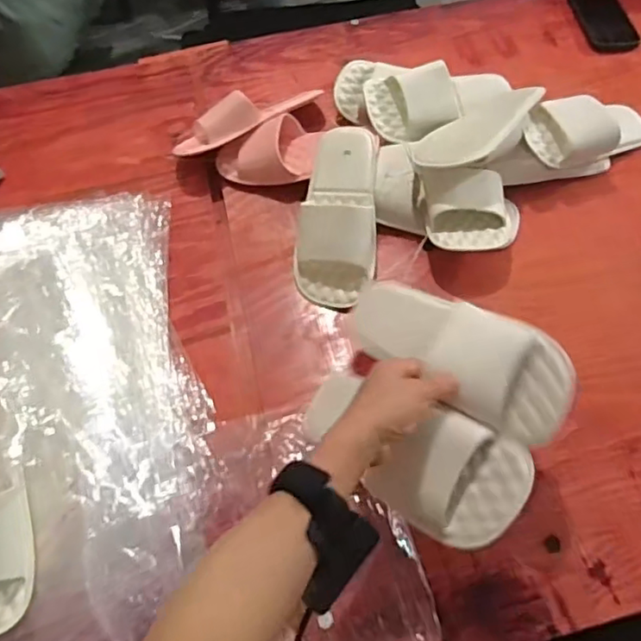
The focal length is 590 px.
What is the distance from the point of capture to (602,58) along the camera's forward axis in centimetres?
85.8

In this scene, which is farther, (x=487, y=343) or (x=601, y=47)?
(x=601, y=47)

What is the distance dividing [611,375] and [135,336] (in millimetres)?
511

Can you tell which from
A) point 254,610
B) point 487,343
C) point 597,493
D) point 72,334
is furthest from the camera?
point 72,334

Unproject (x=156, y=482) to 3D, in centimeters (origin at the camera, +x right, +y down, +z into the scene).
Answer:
(-15.1, 14.4, 57.1)

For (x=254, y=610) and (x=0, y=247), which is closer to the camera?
(x=254, y=610)

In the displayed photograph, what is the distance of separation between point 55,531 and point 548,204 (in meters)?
0.661

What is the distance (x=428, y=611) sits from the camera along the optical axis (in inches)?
22.09

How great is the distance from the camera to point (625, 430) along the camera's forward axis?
621mm

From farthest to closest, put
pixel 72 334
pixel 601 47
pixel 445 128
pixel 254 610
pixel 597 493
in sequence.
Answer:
pixel 601 47, pixel 445 128, pixel 72 334, pixel 597 493, pixel 254 610

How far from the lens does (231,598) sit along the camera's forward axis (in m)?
0.363

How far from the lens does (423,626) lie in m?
0.556

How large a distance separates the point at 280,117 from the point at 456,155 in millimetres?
236

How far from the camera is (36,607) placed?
1.842ft

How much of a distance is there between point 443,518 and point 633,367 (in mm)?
294

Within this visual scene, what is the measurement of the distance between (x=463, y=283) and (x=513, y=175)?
0.533 feet

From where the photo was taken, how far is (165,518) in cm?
58.9

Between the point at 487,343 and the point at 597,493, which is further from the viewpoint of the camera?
the point at 597,493

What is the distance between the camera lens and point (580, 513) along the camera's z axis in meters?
0.589

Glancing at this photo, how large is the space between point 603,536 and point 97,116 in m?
0.839

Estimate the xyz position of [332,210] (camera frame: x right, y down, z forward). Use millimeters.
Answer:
(14, -133, 686)

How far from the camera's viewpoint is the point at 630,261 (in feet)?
2.313

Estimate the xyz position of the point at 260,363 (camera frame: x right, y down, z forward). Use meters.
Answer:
(-0.071, 0.045, 0.709)
